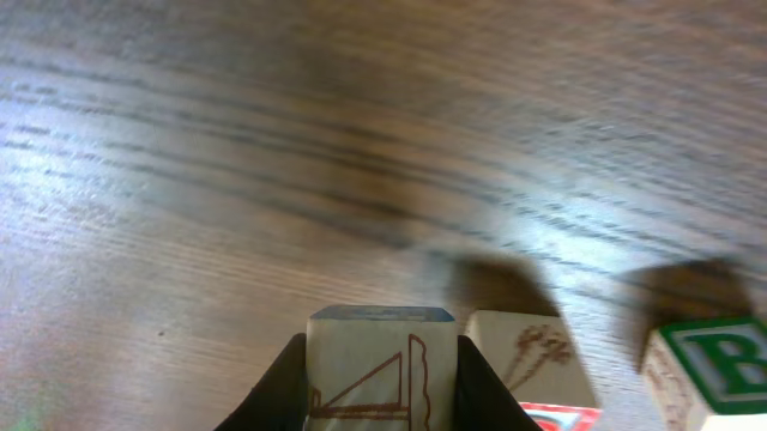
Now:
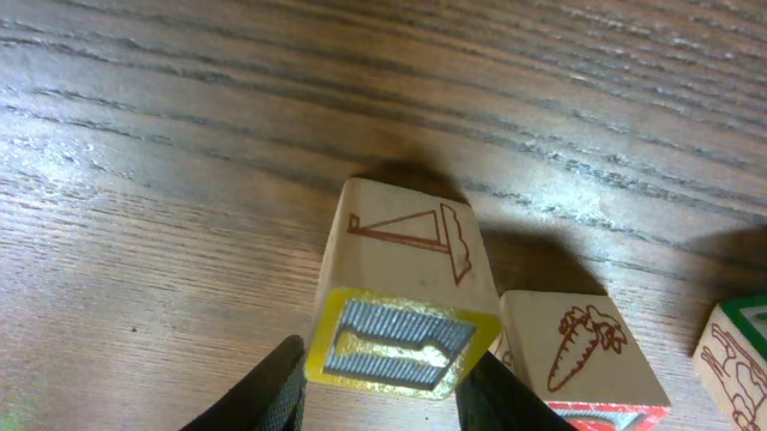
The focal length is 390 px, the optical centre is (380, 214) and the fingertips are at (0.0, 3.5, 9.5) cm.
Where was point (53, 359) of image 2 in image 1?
[89, 358]
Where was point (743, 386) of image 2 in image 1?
[675, 396]
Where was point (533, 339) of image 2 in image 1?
[494, 349]
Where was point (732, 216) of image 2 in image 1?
[657, 254]
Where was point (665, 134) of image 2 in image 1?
[593, 190]
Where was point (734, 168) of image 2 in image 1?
[652, 216]
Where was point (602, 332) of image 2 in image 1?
[552, 347]
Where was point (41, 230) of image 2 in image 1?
[95, 248]
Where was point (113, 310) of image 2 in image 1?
[145, 316]
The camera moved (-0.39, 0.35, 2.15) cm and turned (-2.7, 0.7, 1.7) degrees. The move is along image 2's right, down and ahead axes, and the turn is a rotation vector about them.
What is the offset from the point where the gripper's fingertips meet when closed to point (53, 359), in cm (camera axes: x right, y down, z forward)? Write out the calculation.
Same point in image 1: (89, 358)
Lens distortion: small
With the camera's turn undone = (89, 358) rotated by (2.7, -0.7, -1.7) degrees = (91, 347)
Disparity in x = 91 - 53 = 38 px
Pixels from centre = 91 - 380 = -289 px
Depth = (focal length * move right - pixels from centre * move ahead) / disparity = (390 * (-0.39) - (-289) * 2.15) / 38 = (-152.1 - (-621.35)) / 38 = 469.25 / 38 = 12.3 cm
Right of the camera ≈ -10.4 cm
Down from the camera ≈ 4.7 cm
Offset = (right, down, depth) - fingertips = (-10.4, 4.7, 12.3) - (0.0, 3.5, 9.5) = (-10.4, 1.2, 2.8) cm
Would the fingertips close on that exact spot? no
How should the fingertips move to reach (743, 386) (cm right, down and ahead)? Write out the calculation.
Same point in image 1: (675, 396)
Lens distortion: small
With the camera's turn undone = (675, 396) rotated by (2.7, -0.7, -1.7) degrees = (667, 364)
Disparity in x = 667 - 743 = -76 px
Pixels from centre = 667 - 380 = 287 px
Depth = (focal length * move right - pixels from centre * move ahead) / disparity = (390 * (-0.39) - 287 * 2.15) / (-76) = (-152.1 - 617.05) / (-76) = -769.15 / (-76) = 10.1 cm
Right of the camera = (x - centre x) * depth / focal length = (743 - 380) * 10.1 / 390 = 9.4 cm
Down from the camera = (y - centre y) * depth / focal length = (386 - 214) * 10.1 / 390 = 4.5 cm
Offset = (right, down, depth) - fingertips = (9.4, 4.5, 10.1) - (0.0, 3.5, 9.5) = (9.4, 1.0, 0.6) cm
Would the fingertips close on that exact spot? no
